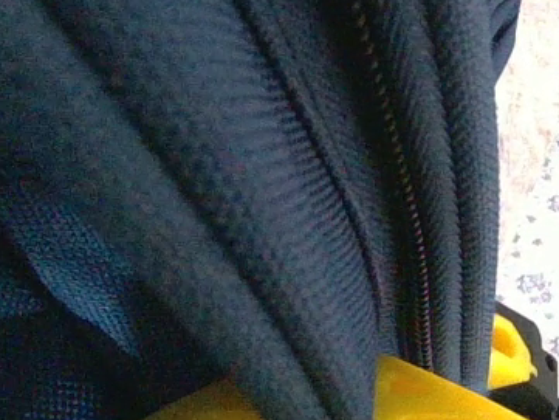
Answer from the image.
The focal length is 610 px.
Question: How far from the camera would you say pixel x=415, y=206 is?
Answer: 74 mm

Question: How far from the camera would you say pixel x=113, y=388 is?
Answer: 81 mm

Question: How far from the camera would you say pixel x=329, y=50 is?
Answer: 63 mm

Question: How far from the camera would you say pixel x=463, y=302 is?
Answer: 85 mm

Question: How far from the camera would you say pixel x=442, y=247 is?
Answer: 77 mm

